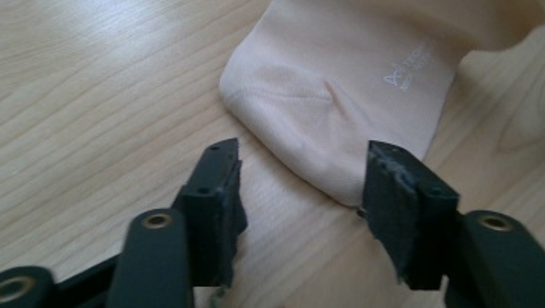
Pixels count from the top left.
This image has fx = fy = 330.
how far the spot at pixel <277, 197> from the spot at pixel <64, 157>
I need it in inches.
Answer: Roughly 2.9 in in a straight line.
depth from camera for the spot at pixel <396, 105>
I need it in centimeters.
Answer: Depth: 12.3 cm.
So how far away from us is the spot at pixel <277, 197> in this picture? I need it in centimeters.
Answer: I'd say 11.3 cm.
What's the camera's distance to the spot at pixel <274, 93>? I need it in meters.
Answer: It's roughly 0.112 m from the lens.
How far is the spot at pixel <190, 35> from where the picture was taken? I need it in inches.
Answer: About 5.8 in.
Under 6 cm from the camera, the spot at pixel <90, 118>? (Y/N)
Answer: N
